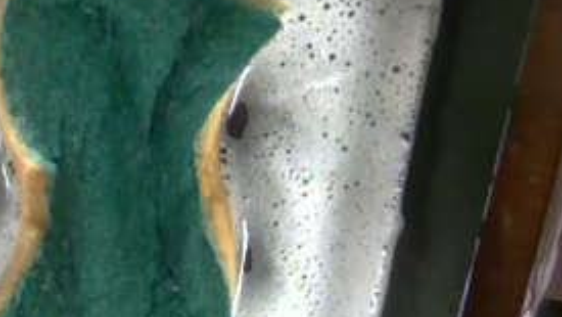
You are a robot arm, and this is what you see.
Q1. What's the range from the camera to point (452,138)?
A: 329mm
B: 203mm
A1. B

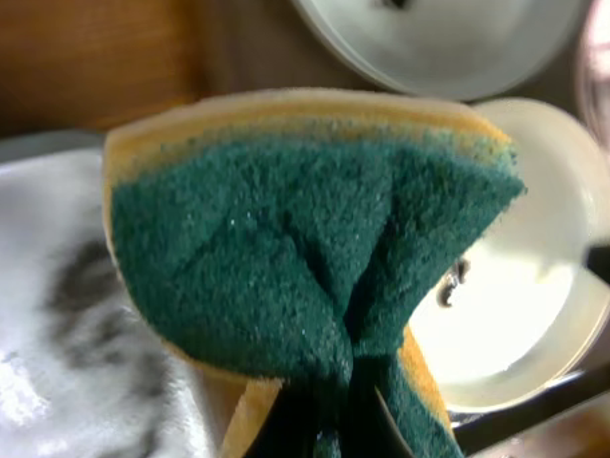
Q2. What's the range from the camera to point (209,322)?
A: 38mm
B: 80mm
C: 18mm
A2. B

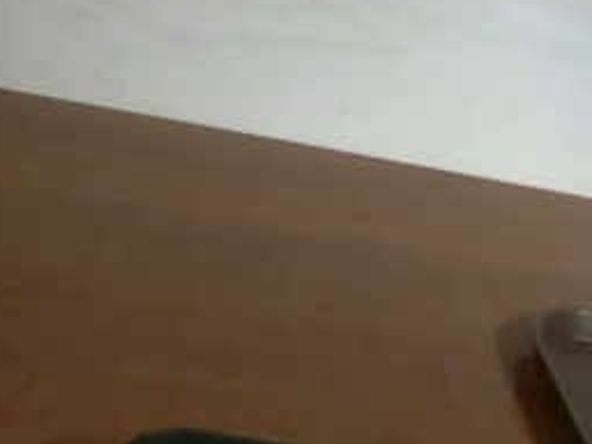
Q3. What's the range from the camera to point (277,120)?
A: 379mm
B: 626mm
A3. B

